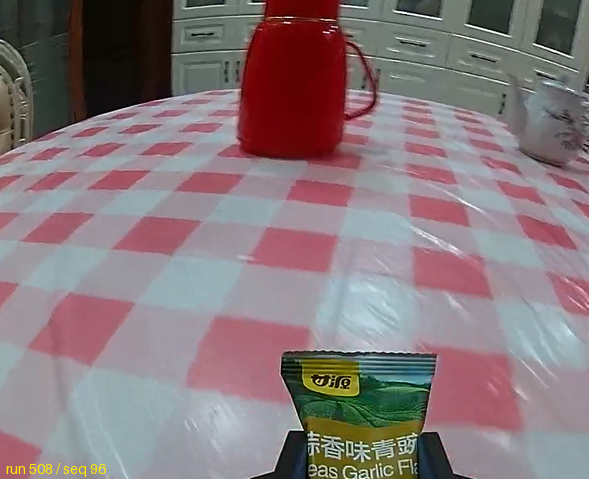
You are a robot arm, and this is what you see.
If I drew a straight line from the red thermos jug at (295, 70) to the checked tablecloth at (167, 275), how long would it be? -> Straight line: 29.0 centimetres.
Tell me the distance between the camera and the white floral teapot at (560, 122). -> I'd say 55.2 centimetres.
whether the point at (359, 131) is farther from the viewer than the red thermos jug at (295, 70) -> yes
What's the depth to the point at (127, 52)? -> Estimated at 215.1 centimetres.
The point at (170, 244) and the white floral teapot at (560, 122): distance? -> roughly 60.6 centimetres
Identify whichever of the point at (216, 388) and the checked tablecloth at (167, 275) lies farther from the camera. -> Farther: the checked tablecloth at (167, 275)
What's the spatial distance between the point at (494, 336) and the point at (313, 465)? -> Best guess: 16.7 centimetres.
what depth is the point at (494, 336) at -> It's roughly 21.8 centimetres from the lens.
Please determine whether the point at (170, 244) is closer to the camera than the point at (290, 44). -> yes
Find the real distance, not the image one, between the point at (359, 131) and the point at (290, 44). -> approx 23.0 centimetres
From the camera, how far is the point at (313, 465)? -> I'd estimate 9.7 centimetres.
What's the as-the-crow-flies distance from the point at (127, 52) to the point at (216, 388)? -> Roughly 251.5 centimetres in a straight line.
